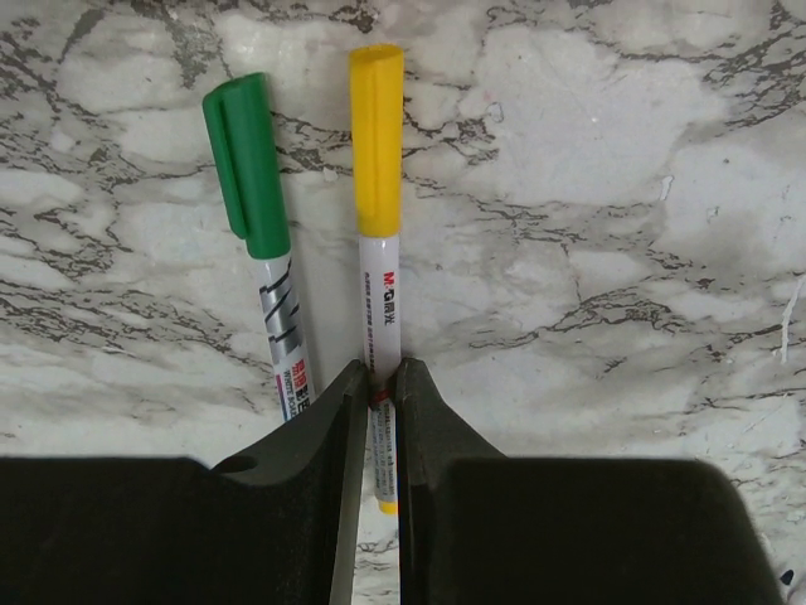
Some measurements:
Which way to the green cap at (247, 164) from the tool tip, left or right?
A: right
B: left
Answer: B
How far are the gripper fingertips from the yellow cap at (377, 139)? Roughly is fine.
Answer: 3 in
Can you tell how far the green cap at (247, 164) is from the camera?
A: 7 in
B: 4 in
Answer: B
